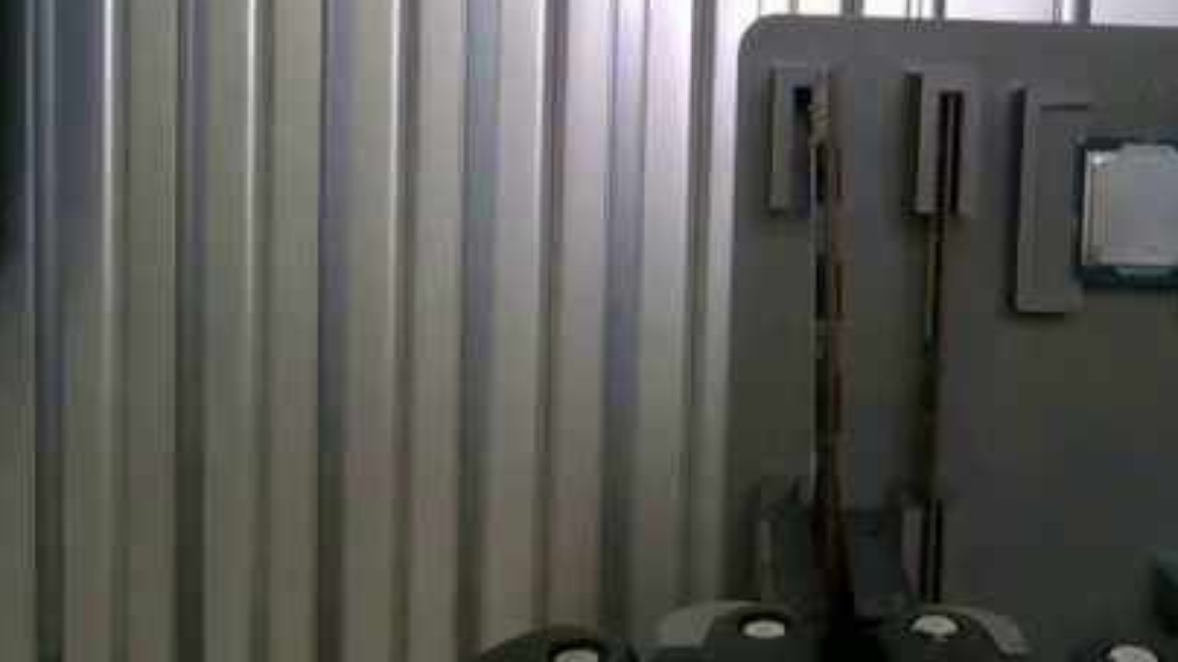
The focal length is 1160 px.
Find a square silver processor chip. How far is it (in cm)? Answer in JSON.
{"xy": [1141, 188], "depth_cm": 29.3}
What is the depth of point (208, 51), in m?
0.310
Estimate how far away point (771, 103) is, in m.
0.302
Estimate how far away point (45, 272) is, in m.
0.314
